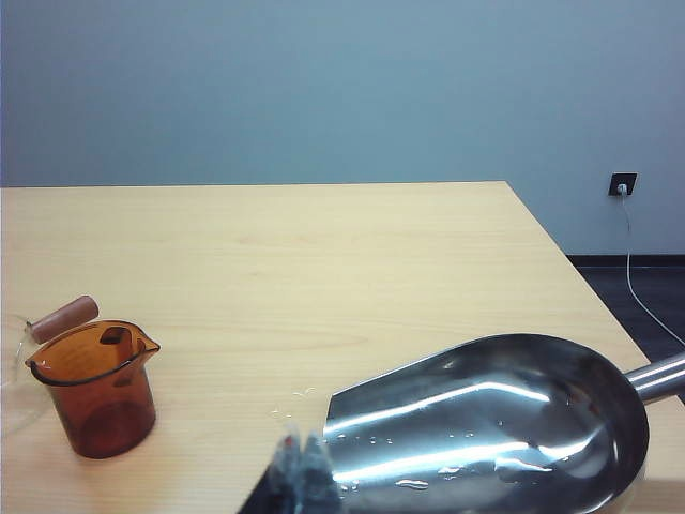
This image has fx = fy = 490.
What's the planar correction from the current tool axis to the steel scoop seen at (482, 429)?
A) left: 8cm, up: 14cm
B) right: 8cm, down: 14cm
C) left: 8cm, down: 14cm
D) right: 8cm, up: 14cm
B
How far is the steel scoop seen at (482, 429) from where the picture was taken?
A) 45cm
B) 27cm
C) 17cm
B
